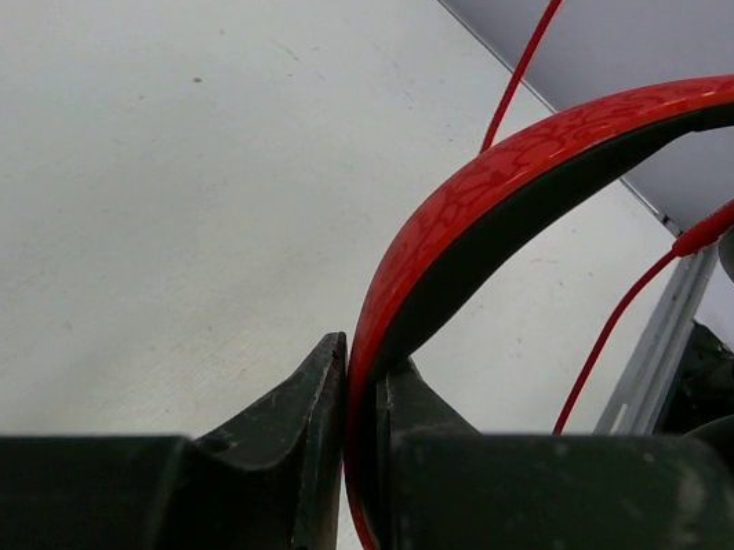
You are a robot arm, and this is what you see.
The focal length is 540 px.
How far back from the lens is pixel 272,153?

Pixel 272,153 sits about 48.6cm away.

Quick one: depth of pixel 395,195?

About 52.3cm.

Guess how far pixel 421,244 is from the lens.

Pixel 421,244 sits about 10.5cm away.

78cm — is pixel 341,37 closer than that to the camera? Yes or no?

yes

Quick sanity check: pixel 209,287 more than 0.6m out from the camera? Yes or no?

no

